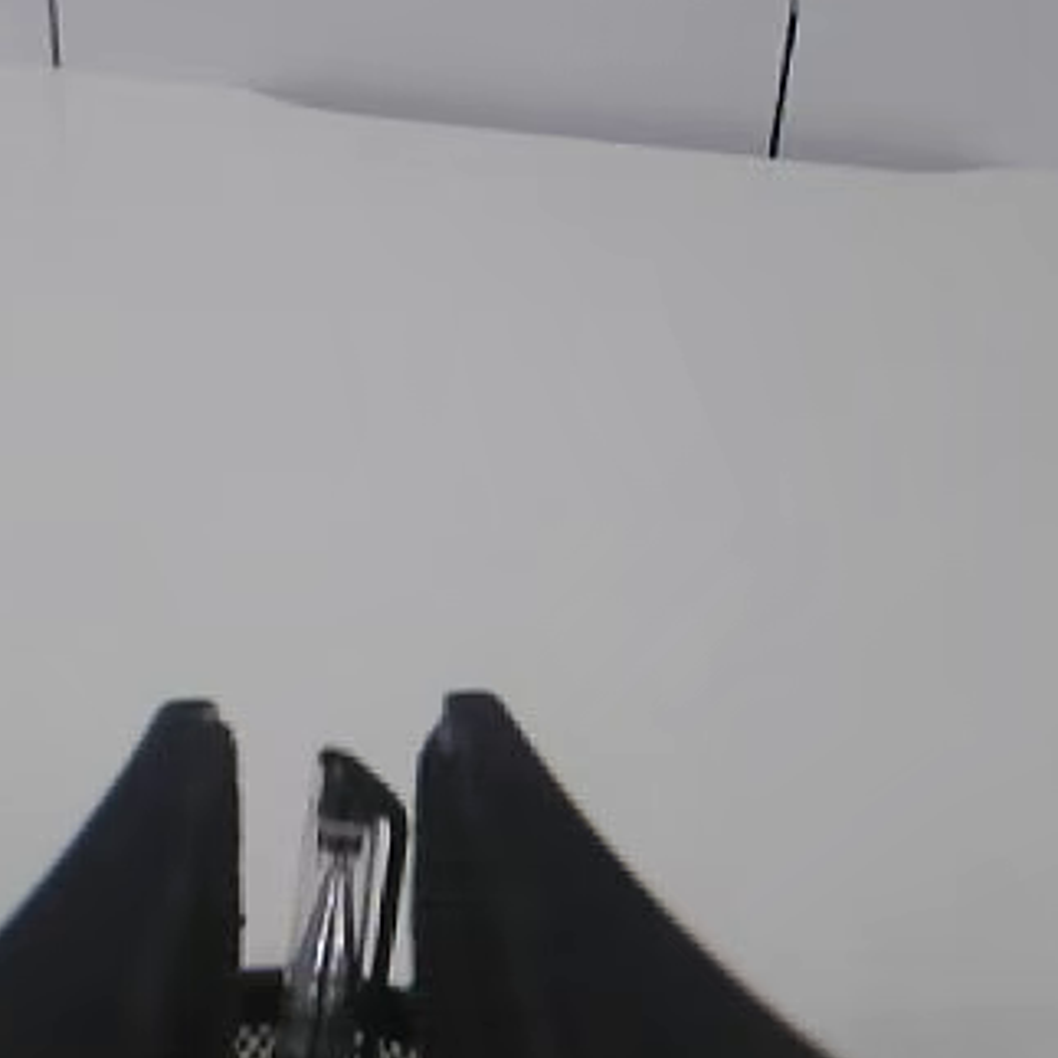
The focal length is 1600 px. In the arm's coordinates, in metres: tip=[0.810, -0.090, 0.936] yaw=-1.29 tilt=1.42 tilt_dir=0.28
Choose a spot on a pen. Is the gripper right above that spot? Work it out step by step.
Pen: at (332, 912)
Spot straight below the gripper: below the picture
Error right in the picture ~ 0.004 m
Error up in the picture ~ 0.055 m
Picture right, in the arm's axes = (cos(yaw), sin(yaw)) = (cos(-1.29), sin(-1.29)) = (0.277, -0.961)
Picture up, in the arm's axes = (-sin(yaw), cos(yaw)) = (0.961, 0.277)
Move = error right * picture right + error up * picture up = 0.004 * (0.277, -0.961) + 0.055 * (0.961, 0.277) = (0.054, 0.011) m
New position = tip + move = (0.810, -0.090) + (0.054, 0.011) = (0.864, -0.079) m
Length of the move = sqrt(0.054**2 + 0.011**2) = 0.055 m
Lined up (within 0.02 m)? 0.055 >= 0.02, so no
